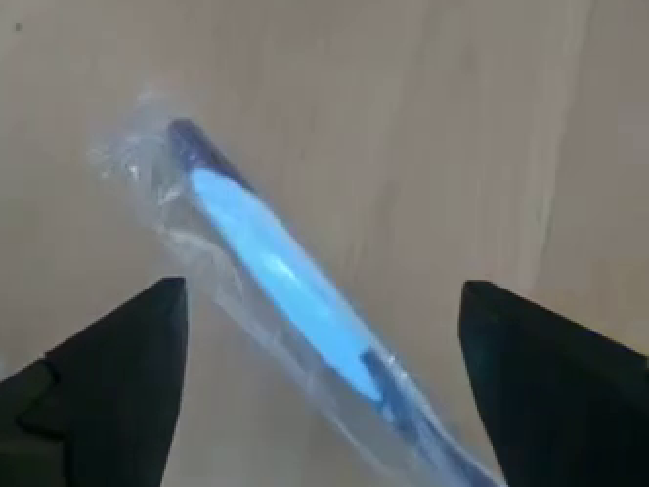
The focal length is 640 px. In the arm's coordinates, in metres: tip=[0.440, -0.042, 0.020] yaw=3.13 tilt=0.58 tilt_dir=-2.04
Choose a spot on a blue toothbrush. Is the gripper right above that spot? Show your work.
Blue toothbrush: pixel (257, 243)
Going straight down, the gripper lands at: (289, 306)
Error right in the image: about -0.007 m
Error up in the image: about 0.013 m
Image right, in the arm's axes = (cos(yaw), sin(yaw)) = (cos(3.13), sin(3.13)) = (-1.000, 0.012)
Image up, in the arm's axes = (-sin(yaw), cos(yaw)) = (-0.012, -1.000)
Move = error right * image right + error up * image up = -0.007 * (-1.000, 0.012) + 0.013 * (-0.012, -1.000) = (0.007, -0.013) m
Goal = tip + move = (0.440, -0.042) + (0.007, -0.013) = (0.447, -0.055) m
Distance to move = sqrt(0.007^2 + (-0.013)^2) = 0.015 m
Lined up (within 0.02 m)? 0.015 < 0.02, so yes
